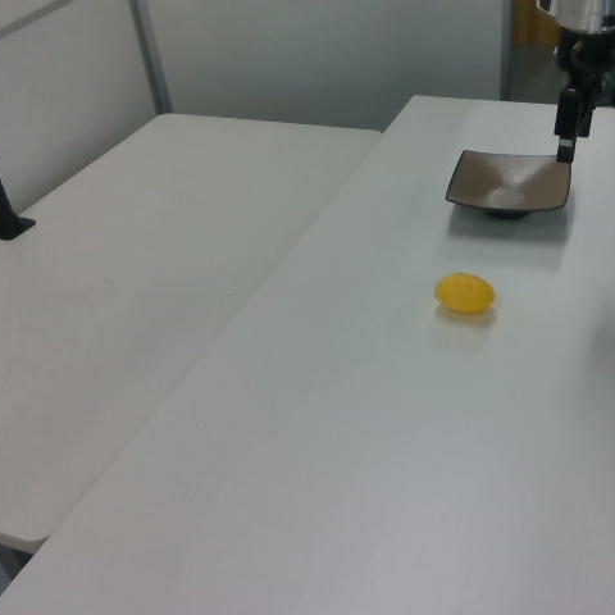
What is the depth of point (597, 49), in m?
0.96
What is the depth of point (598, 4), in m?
0.93
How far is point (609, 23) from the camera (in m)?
0.94
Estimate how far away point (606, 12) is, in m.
0.93
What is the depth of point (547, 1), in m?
1.01
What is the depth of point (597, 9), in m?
0.93
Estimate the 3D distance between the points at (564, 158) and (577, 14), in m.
0.18
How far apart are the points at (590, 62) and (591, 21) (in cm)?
5.2
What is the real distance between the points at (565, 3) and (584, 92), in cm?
11.5
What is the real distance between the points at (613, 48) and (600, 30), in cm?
3.9
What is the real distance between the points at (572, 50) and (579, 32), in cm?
2.3
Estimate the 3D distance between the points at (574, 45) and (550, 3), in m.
0.07
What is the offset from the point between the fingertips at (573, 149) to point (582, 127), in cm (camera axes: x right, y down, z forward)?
1.9, -3.5, 2.3
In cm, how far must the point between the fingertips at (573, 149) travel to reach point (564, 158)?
5.7
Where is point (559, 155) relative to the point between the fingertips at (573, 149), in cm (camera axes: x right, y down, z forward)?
-3.1, 1.8, -4.6
